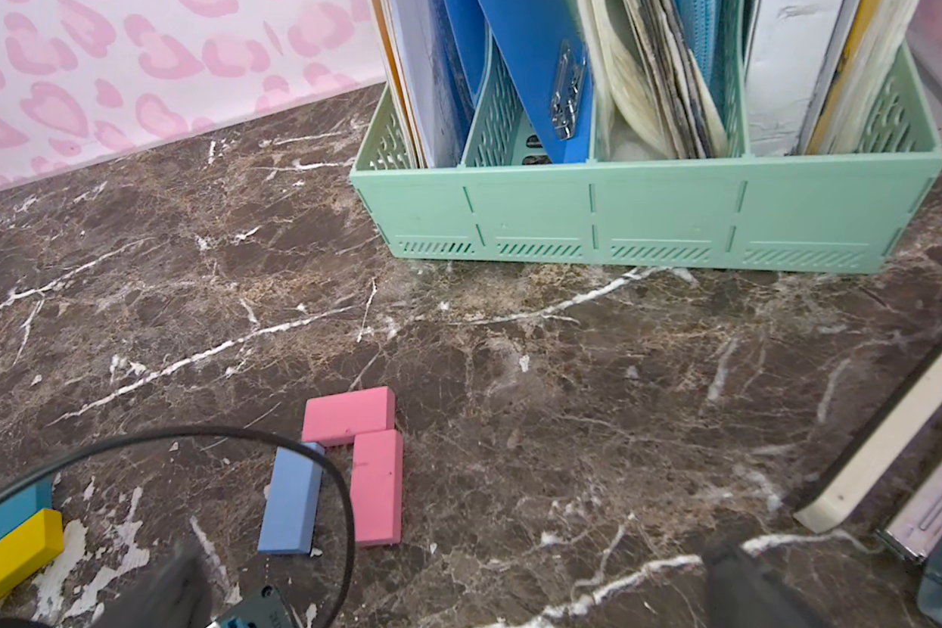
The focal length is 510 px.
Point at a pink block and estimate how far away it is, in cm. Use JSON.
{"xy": [340, 417], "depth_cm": 34.1}
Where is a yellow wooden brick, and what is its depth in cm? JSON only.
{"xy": [32, 545], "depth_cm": 35.4}
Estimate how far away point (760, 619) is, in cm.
7.8
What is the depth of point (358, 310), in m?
0.404
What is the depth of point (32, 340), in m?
0.495
